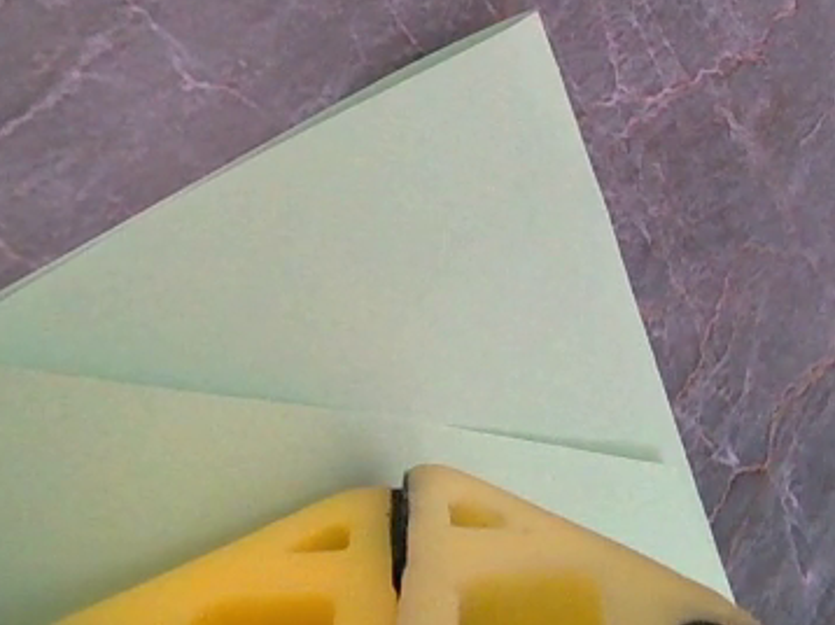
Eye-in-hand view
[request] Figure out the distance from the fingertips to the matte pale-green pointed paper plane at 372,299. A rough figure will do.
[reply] 2 centimetres in a straight line.
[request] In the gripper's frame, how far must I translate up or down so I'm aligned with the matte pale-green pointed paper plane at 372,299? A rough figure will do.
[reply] The gripper should go 2 centimetres up.
